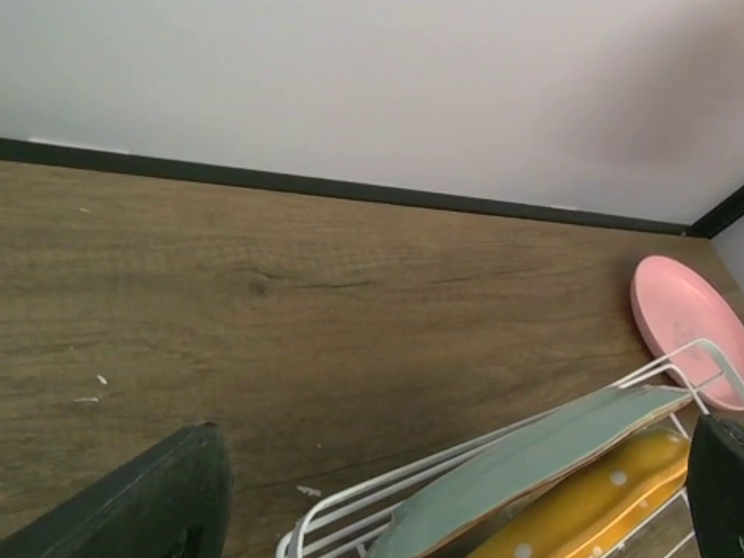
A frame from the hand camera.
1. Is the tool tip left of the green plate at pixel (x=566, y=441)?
Yes.
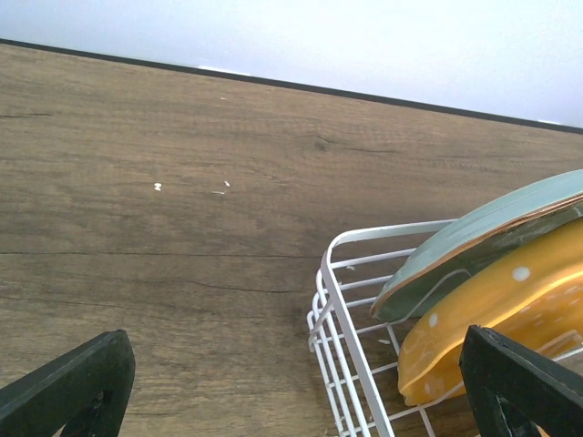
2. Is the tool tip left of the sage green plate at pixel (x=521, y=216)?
Yes.
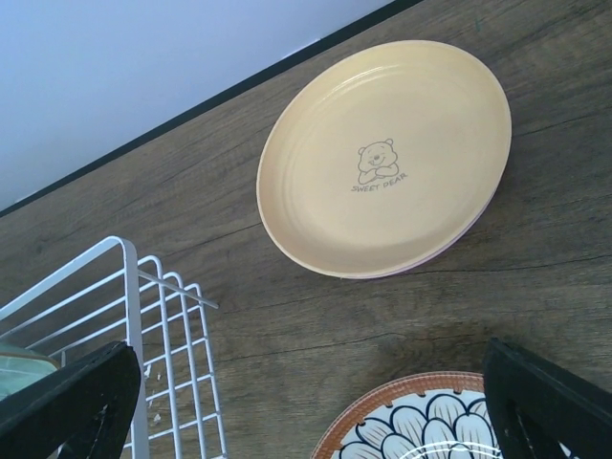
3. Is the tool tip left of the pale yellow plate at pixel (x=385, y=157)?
Yes.
